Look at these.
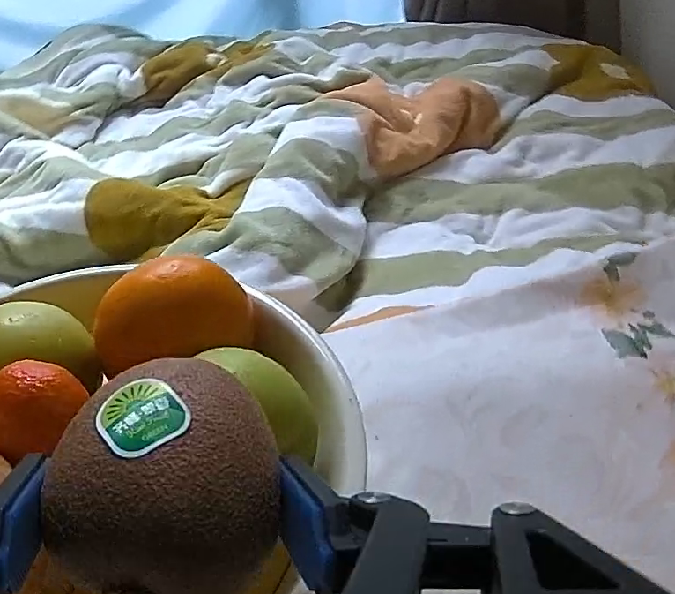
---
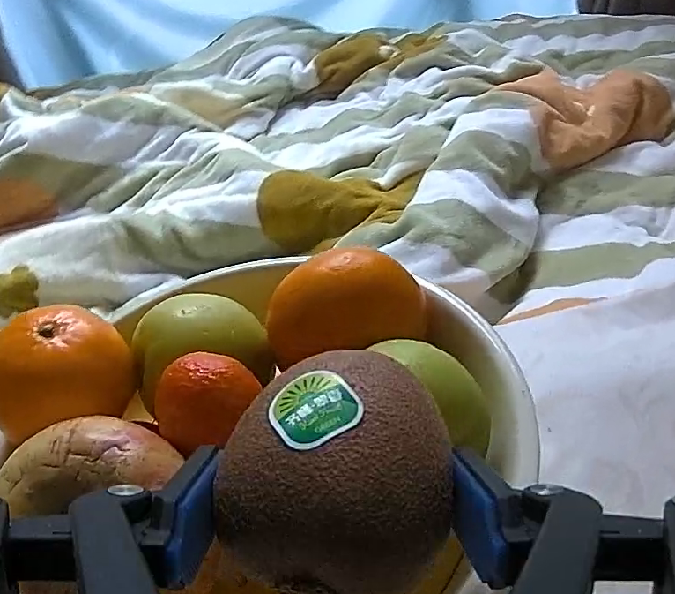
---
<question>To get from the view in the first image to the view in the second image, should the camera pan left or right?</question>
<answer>Left</answer>
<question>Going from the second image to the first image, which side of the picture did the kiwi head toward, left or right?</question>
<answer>Left</answer>
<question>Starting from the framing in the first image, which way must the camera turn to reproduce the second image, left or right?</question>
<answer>Left</answer>
